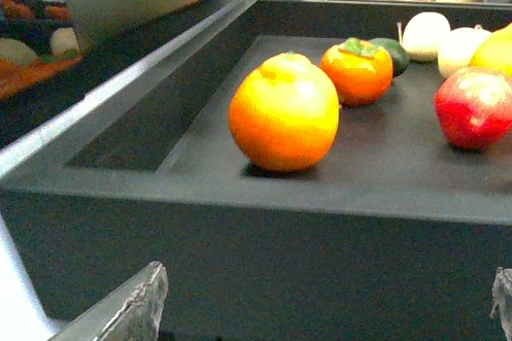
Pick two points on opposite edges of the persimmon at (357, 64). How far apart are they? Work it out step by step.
Real span ≈ 7.4 cm
Edges: (344, 41), (377, 98)
Apparent span = √((377 - 344)² + (98 - 41)²) = 66 px
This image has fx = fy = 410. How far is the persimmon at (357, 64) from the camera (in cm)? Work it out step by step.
Depth = focal length × real span / apparent span = 410 × 7.4 / 66 = 46.0 cm
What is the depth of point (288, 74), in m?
0.296
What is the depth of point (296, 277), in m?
0.192
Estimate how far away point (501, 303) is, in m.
0.098
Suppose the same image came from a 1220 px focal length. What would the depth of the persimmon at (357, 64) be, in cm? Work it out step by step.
Depth = focal length × real span / apparent span = 1220 × 7.4 / 66 = 136.8 cm
